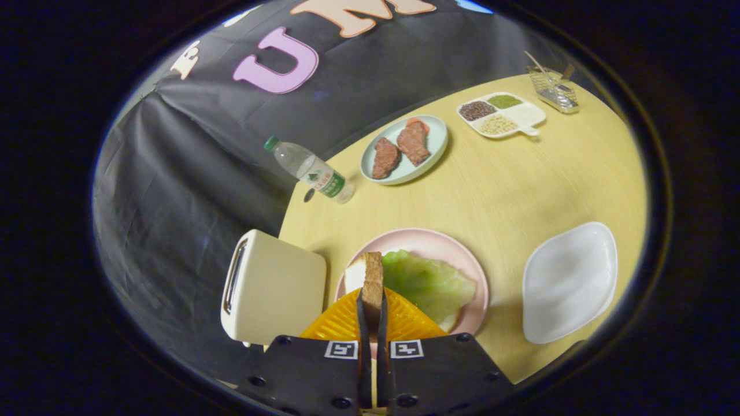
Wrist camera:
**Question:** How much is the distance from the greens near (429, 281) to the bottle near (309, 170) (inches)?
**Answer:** 11.9 in

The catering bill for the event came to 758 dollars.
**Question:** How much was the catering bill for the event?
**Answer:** The catering bill was 758 dollars.

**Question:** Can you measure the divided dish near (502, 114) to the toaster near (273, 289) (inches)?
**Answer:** 20.5 in

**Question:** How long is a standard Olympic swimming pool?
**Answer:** A standard Olympic swimming pool is 50 metres long.

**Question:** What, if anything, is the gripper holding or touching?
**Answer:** It is holding a brown-crusted slice of what looks like bread.

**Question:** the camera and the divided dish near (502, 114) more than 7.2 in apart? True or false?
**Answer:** true

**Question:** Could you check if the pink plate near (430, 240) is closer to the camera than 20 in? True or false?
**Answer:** true

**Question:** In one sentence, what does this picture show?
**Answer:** A gripper works over a light wooden table set with plates of food, a water bottle, a divided dish and a white tray, in front of a dark cloth backdrop with large letters.

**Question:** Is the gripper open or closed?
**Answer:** Closed around an item

